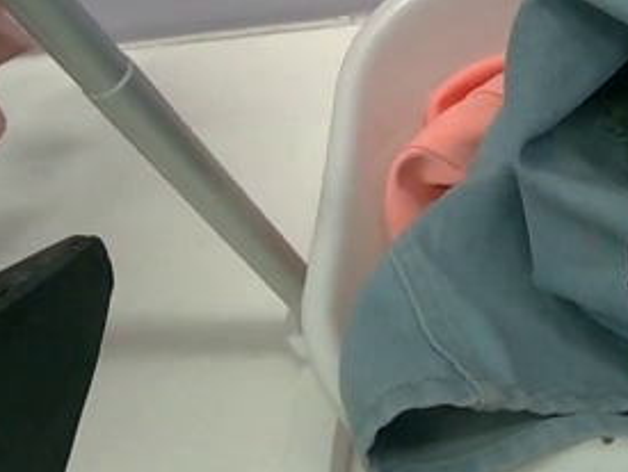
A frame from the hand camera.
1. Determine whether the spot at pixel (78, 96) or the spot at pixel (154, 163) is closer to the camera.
spot at pixel (154, 163)
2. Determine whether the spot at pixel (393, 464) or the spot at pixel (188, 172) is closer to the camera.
spot at pixel (393, 464)
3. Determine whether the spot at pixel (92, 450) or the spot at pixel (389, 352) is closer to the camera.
spot at pixel (389, 352)
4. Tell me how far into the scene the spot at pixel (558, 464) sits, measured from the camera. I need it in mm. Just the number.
323
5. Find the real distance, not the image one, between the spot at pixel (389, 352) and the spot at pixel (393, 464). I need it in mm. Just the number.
40
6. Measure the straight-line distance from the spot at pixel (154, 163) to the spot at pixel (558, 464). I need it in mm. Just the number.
205
